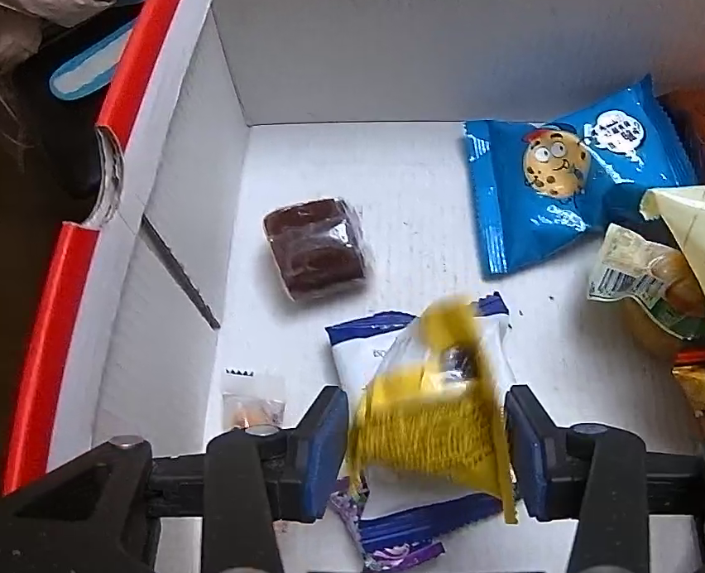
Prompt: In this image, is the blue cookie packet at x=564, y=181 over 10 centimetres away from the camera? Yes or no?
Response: Yes.

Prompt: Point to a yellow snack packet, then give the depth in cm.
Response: x=433, y=421, 14 centimetres

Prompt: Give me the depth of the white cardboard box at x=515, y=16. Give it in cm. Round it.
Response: 21

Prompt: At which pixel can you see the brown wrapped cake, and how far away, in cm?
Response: x=314, y=260, 21 centimetres

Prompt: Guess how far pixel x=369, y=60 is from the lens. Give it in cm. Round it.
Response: 24

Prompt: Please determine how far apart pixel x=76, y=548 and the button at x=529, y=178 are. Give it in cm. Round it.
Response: Not found.

